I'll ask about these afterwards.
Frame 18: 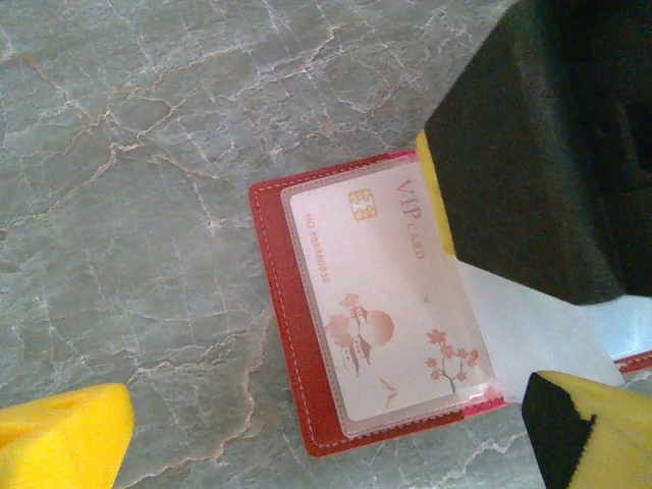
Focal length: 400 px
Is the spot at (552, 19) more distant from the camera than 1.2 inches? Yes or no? Yes.
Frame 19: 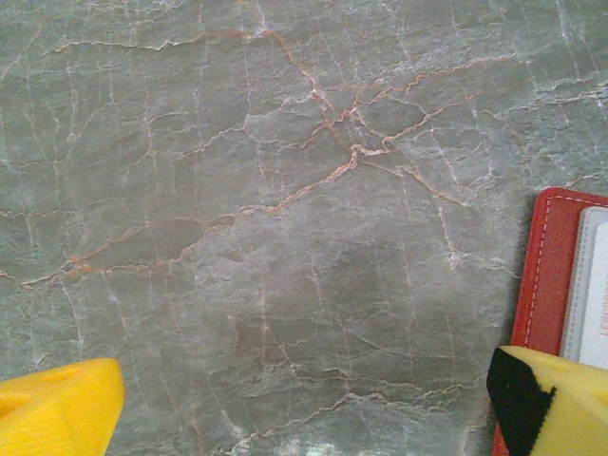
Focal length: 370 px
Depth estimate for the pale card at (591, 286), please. ~4.7 inches.
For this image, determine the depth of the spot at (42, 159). ~6.5 inches.
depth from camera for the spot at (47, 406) ~2.7 inches.
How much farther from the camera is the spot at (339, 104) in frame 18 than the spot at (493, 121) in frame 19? 1.3 inches.
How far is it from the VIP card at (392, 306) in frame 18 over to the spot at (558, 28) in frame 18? ~3.8 inches.
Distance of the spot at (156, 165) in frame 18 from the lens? ~6.5 inches.
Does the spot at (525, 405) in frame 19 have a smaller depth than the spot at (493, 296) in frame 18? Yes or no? Yes.
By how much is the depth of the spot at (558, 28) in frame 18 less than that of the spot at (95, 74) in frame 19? 3.6 inches.
